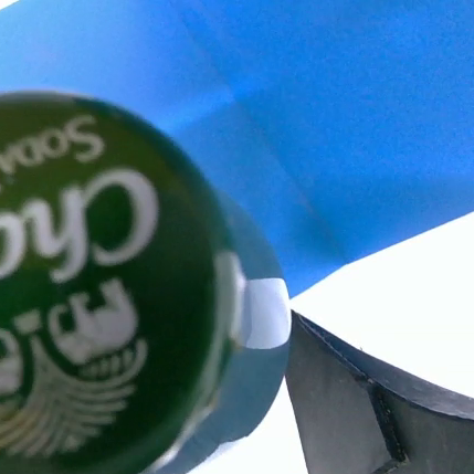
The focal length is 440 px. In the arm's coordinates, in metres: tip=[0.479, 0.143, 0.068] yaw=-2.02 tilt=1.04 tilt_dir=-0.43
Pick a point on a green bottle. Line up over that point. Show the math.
Green bottle: at (33, 282)
Where the gripper would land: (158, 312)
Offset right in the picture ~ -0.008 m
Offset up in the picture ~ 0.000 m
Picture right, in the arm's axes = (cos(yaw), sin(yaw)) = (cos(-2.02), sin(-2.02)) = (-0.434, -0.901)
Picture up, in the arm's axes = (-sin(yaw), cos(yaw)) = (0.901, -0.434)
Move = offset right * picture right + offset up * picture up = -0.008 * (-0.434, -0.901) + 0.000 * (0.901, -0.434) = (0.003, 0.007) m
Target = tip + move = (0.479, 0.143) + (0.003, 0.007) = (0.482, 0.150) m
Distance to move = sqrt(0.003**2 + 0.007**2) = 0.008 m
Lined up before the move (within 0.02 m)? 0.008 < 0.02, so yes
